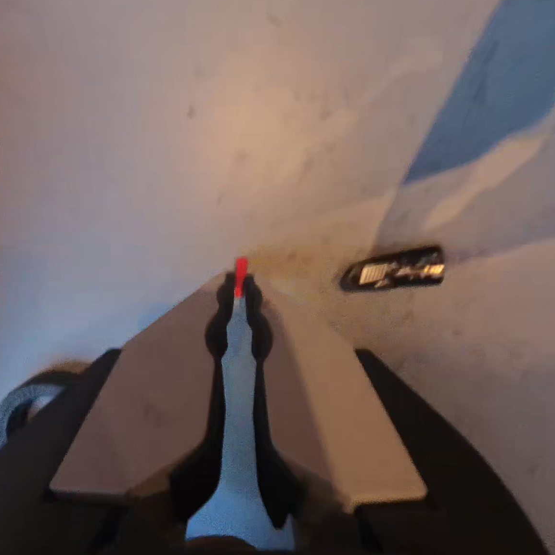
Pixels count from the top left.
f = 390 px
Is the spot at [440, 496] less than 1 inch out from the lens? Nope
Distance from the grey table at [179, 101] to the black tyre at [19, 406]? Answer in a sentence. The distance of the black tyre at [19, 406] from the grey table at [179, 101] is about 5.1 inches.
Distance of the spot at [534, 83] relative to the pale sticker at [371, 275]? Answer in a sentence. The distance separating the pale sticker at [371, 275] and the spot at [534, 83] is roughly 3.6 inches.
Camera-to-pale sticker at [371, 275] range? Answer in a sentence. The camera is separated from the pale sticker at [371, 275] by 6.1 inches.
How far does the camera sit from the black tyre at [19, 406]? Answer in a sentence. The black tyre at [19, 406] appears at a camera distance of 5.4 inches.
